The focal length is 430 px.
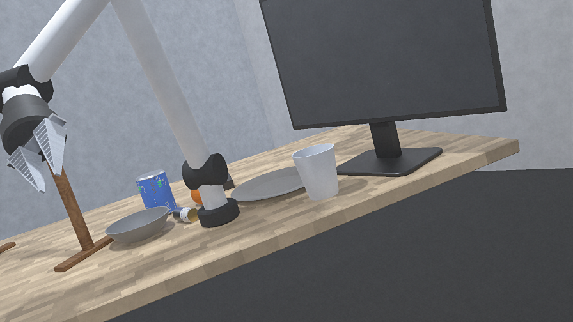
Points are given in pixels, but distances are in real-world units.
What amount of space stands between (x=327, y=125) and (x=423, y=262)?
4.949 feet

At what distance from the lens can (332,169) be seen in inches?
33.99

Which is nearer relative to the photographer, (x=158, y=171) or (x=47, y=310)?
(x=47, y=310)

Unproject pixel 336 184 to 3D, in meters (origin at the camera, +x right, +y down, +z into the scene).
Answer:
(0.102, 0.048, 0.879)

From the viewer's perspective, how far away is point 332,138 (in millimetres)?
1445

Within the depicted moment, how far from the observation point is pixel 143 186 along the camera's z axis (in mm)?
1046

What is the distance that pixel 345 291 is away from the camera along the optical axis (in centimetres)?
223.9

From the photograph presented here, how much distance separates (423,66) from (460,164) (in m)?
0.214

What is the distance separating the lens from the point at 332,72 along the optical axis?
1019mm

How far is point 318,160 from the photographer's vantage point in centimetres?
84.2

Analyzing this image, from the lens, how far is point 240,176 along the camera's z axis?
4.175ft

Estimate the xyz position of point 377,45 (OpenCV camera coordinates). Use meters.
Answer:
(0.192, -0.245, 0.902)

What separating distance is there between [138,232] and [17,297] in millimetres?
241

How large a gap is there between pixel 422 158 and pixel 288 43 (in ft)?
1.469

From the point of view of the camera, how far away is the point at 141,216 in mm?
1016

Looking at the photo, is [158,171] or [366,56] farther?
[158,171]

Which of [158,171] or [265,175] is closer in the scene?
[158,171]
